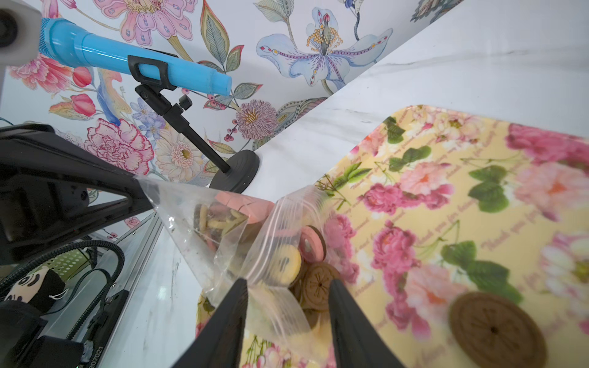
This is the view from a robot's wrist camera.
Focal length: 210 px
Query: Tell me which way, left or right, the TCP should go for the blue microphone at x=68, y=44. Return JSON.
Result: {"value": "left"}
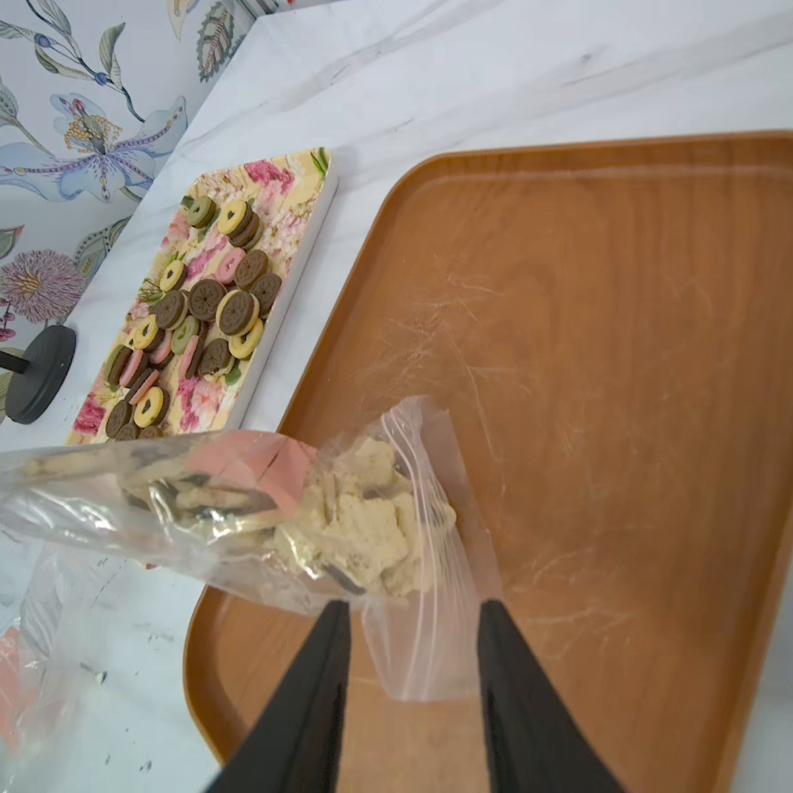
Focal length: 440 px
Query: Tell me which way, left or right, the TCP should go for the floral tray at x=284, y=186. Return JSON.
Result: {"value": "left"}
